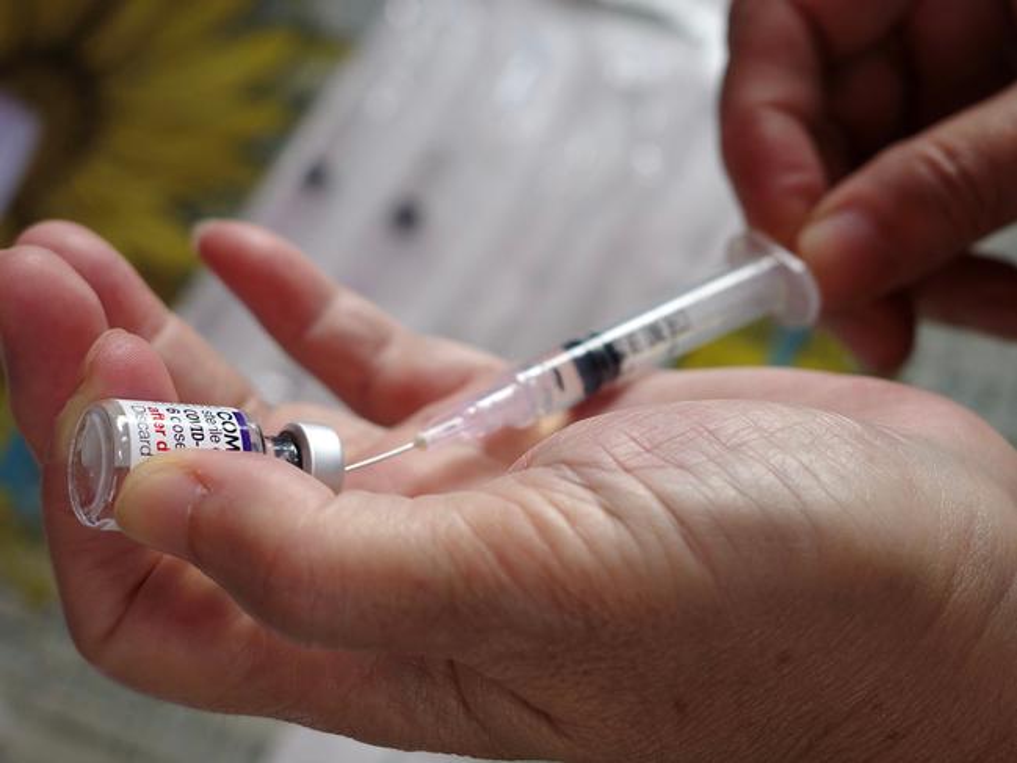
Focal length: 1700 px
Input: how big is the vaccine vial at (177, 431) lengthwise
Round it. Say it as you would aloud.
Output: Three centimetres.
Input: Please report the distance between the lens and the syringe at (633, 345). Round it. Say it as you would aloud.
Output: Twenty-five centimetres.
